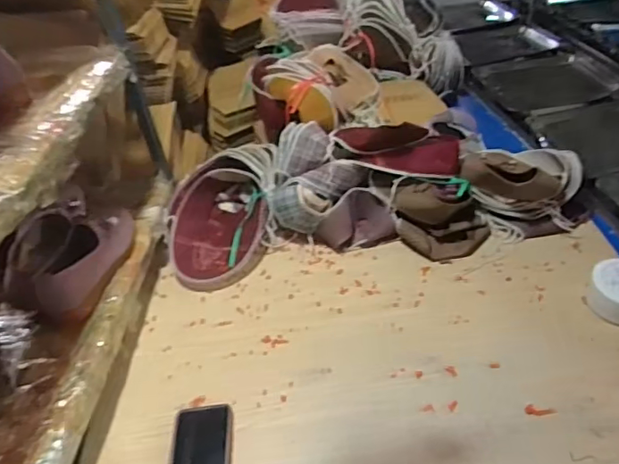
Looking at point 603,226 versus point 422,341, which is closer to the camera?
point 422,341

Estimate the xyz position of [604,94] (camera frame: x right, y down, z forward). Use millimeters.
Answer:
(887, -416, 1511)

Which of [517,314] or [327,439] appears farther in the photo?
[517,314]

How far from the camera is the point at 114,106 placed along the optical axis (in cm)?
115.2

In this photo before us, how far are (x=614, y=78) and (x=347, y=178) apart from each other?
103.0cm

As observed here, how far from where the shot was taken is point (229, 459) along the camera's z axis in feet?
2.306

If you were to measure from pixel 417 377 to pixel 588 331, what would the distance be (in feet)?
1.001

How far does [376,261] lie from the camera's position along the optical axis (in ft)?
3.180

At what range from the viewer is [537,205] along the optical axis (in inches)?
37.10

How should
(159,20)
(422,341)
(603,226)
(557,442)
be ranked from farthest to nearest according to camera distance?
(159,20) → (603,226) → (422,341) → (557,442)

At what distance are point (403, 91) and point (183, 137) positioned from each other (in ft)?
1.935

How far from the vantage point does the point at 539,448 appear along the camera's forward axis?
2.237 ft

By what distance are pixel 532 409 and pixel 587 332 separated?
200mm

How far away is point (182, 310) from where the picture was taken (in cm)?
92.7

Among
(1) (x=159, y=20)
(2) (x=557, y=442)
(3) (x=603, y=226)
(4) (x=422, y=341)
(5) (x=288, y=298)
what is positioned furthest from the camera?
(1) (x=159, y=20)

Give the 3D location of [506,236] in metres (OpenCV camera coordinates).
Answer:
(0.377, 0.008, 0.979)

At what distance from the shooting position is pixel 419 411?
74.6 cm

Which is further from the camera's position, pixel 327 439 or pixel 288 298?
pixel 288 298

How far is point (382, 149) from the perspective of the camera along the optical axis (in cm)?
97.1

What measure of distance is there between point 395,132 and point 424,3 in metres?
0.861

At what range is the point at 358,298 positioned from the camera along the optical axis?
0.900m

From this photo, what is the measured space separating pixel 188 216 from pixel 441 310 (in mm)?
518

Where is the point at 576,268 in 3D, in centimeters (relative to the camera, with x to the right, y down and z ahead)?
(47.9, 6.5, 90.5)
